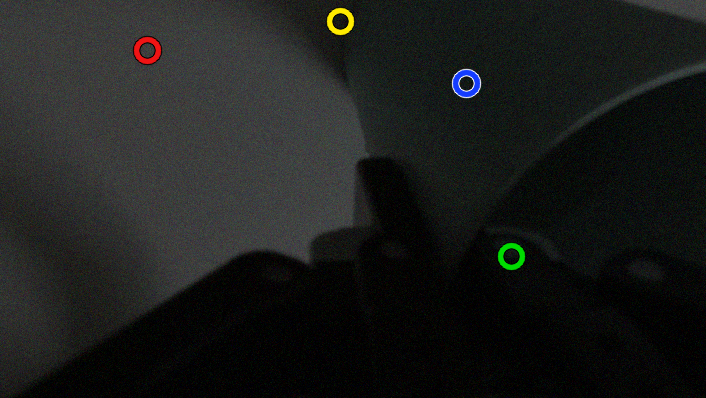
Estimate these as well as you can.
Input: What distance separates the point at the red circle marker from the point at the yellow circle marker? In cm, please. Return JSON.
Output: {"answer_cm": 6}
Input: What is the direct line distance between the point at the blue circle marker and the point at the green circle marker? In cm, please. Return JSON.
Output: {"answer_cm": 5}
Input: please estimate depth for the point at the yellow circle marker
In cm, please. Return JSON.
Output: {"answer_cm": 25}
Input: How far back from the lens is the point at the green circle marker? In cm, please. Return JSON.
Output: {"answer_cm": 13}
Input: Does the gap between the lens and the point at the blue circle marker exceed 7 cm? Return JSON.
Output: {"answer": true}
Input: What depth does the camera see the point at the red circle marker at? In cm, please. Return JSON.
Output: {"answer_cm": 23}
